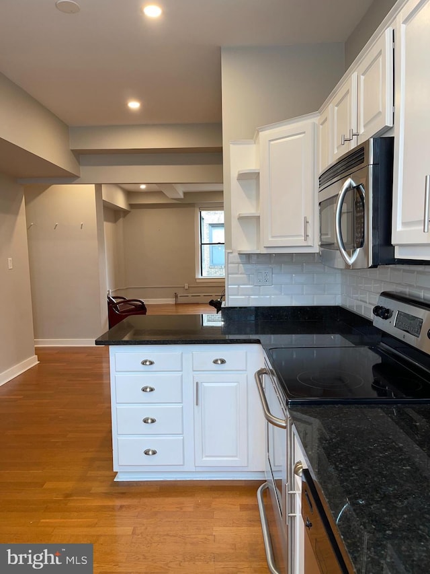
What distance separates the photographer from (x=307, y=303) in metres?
2.66

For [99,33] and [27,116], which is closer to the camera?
[99,33]

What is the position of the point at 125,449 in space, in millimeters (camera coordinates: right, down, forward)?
(-519, 936, 2201)

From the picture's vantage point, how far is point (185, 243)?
30.6 feet

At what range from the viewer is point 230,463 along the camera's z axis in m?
2.19

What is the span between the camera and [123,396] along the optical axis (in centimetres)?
217

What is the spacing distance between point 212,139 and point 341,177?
107 inches

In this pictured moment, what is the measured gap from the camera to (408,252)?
3.99 ft

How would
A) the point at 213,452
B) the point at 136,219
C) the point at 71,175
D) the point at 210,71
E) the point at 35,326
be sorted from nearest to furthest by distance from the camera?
the point at 213,452
the point at 210,71
the point at 71,175
the point at 35,326
the point at 136,219

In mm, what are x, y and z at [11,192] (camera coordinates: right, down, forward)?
(-2327, -1081, 4344)

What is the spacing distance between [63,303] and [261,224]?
3.90 metres

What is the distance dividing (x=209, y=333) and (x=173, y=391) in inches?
15.3

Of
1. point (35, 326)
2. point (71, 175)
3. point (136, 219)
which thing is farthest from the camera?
point (136, 219)

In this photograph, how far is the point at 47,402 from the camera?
3479 millimetres

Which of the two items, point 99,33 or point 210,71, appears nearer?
point 99,33

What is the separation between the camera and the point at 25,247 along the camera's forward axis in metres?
4.63

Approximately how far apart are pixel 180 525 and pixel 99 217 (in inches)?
168

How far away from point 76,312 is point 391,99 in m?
4.88

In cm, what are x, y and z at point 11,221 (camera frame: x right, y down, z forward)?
(-231, -75, 433)

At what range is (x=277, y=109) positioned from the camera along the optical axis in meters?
2.60

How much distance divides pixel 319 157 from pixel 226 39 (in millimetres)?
1096

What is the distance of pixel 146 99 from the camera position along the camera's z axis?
339 centimetres

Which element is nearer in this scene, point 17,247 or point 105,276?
point 17,247
